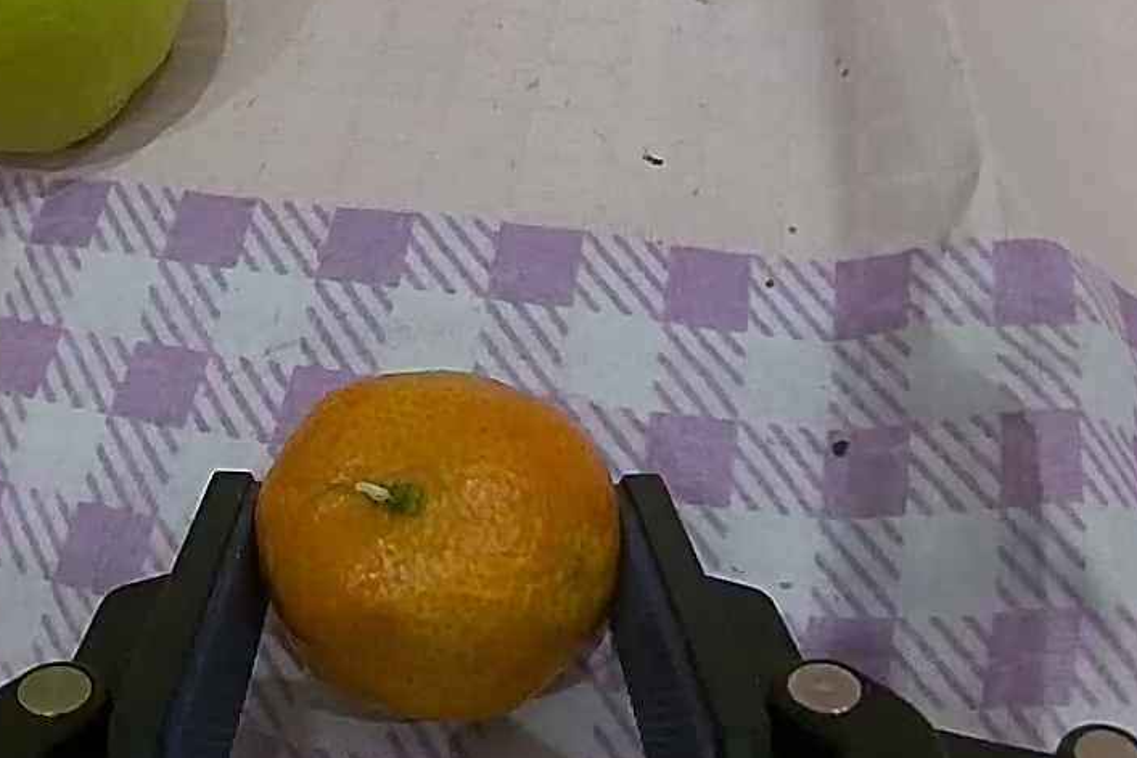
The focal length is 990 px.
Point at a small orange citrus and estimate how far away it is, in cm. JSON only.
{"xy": [435, 517], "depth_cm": 10.0}
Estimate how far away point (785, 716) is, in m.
0.073
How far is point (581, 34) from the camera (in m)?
0.160
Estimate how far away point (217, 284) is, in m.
0.146
